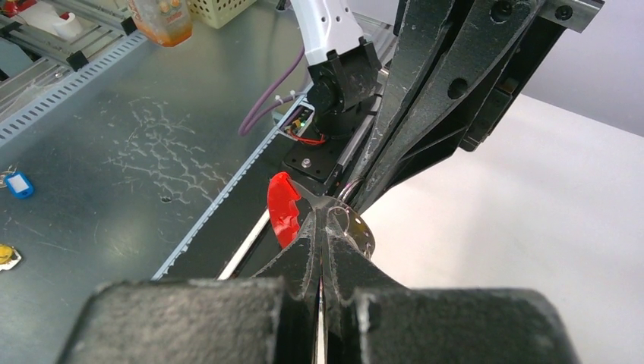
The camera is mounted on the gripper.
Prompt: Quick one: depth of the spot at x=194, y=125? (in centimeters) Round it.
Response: 52

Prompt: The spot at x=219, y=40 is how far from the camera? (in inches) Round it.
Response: 25

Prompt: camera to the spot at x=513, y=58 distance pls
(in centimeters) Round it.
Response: 15

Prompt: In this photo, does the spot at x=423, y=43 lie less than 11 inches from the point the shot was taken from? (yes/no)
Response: Yes

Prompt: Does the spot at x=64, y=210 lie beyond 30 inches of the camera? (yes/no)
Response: No

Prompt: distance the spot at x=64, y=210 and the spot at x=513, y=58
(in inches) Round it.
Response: 21

